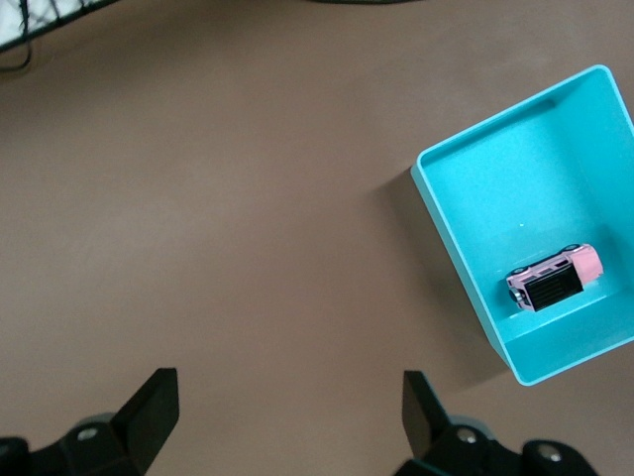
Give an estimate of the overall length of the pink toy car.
It comes to about 13.2 centimeters.
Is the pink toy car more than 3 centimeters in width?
yes
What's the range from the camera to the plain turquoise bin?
That's 55.2 centimeters.
